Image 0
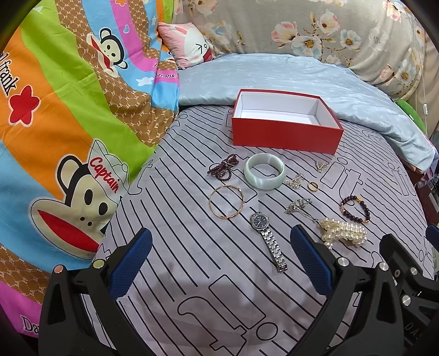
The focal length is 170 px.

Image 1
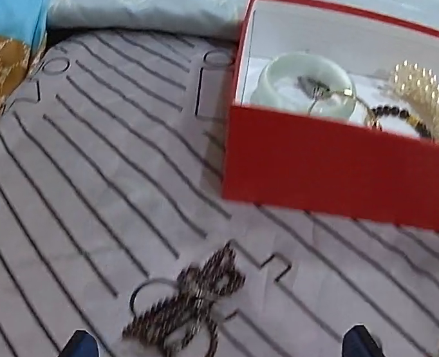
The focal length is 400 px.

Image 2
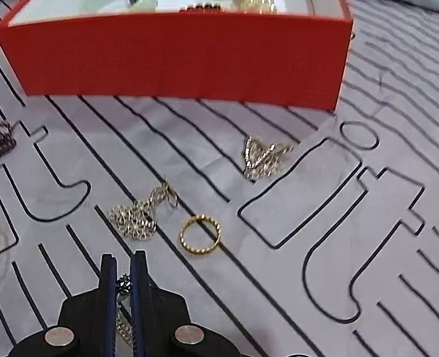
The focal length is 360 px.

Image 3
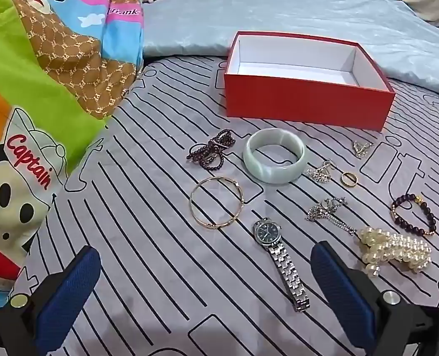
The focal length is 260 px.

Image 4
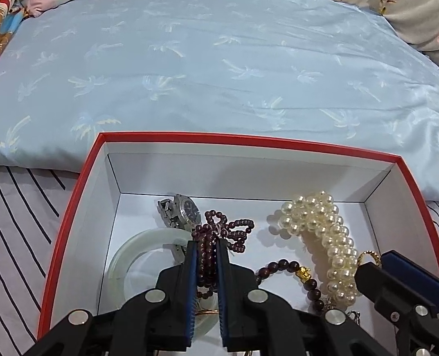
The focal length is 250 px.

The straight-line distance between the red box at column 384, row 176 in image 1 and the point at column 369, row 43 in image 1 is 18 centimetres.
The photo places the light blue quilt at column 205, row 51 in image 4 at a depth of 29 centimetres.
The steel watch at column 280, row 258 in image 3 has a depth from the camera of 22 centimetres.
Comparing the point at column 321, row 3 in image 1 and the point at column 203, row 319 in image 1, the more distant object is the point at column 321, row 3 in image 1.
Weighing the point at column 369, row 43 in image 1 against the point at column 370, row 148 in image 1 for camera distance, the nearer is the point at column 370, row 148 in image 1.
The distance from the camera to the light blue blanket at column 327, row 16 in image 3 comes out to 58 centimetres.
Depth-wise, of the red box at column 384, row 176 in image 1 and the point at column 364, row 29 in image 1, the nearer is the red box at column 384, row 176 in image 1.
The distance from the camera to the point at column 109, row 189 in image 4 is 17 centimetres.
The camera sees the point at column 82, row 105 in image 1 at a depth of 28 centimetres.
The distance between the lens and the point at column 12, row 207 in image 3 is 22 centimetres.
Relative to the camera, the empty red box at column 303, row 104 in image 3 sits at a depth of 31 centimetres.
